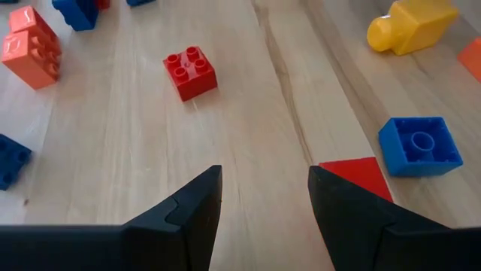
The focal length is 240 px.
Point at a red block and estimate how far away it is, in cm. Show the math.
Pixel: (190, 71)
Opposite edges: (182, 52), (202, 93)
Span in pixels = √((202 - 182)² + (93 - 52)²) = 46 px
Actual span ≈ 3.6 cm
Distance from the camera = focal length · actual span / span in pixels = 240 · 3.6 / 46 = 18.8 cm
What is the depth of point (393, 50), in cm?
20.8
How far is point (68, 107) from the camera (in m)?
0.197
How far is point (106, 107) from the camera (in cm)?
19.6
